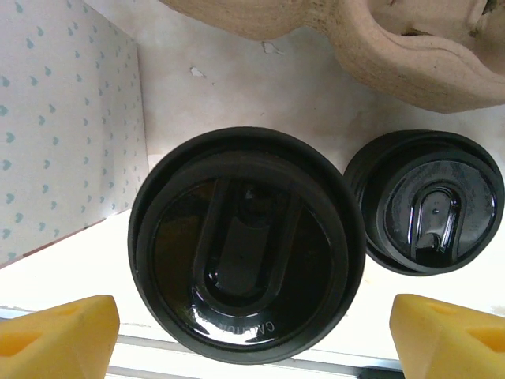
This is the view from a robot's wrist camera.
the depth move for the takeout coffee at (245, 245) to reach the loose black lid at (426, 204), relative to the camera, is farther
Gripper direction (vertical, image) to get away from the takeout coffee at (245, 245): down.
Carrying the loose black lid at (426, 204) to the takeout coffee at (245, 245) means a horizontal move to the left in the frame.
